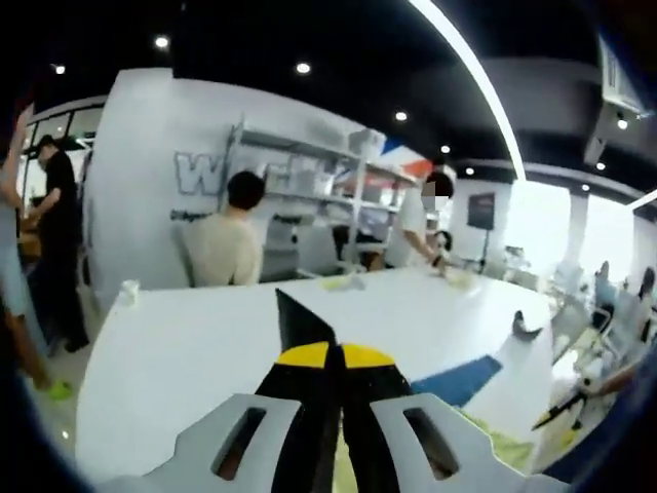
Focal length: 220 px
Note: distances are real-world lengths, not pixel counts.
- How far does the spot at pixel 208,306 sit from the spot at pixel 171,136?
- 7.2 ft
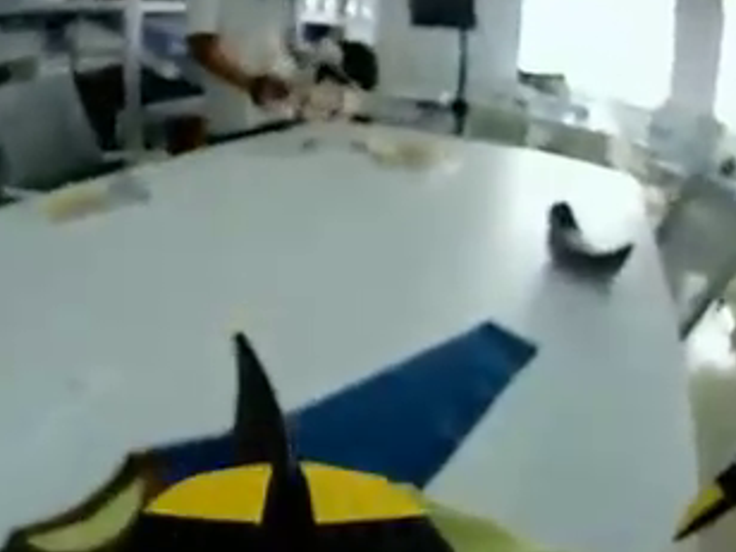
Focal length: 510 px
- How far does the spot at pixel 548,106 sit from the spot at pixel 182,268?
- 11.1 ft
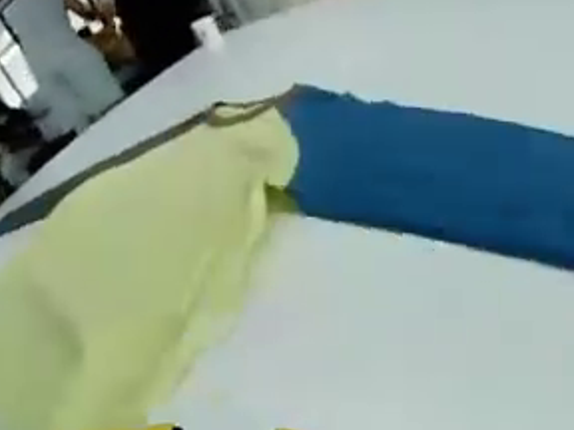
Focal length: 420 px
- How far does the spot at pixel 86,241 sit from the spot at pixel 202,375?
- 0.8 ft
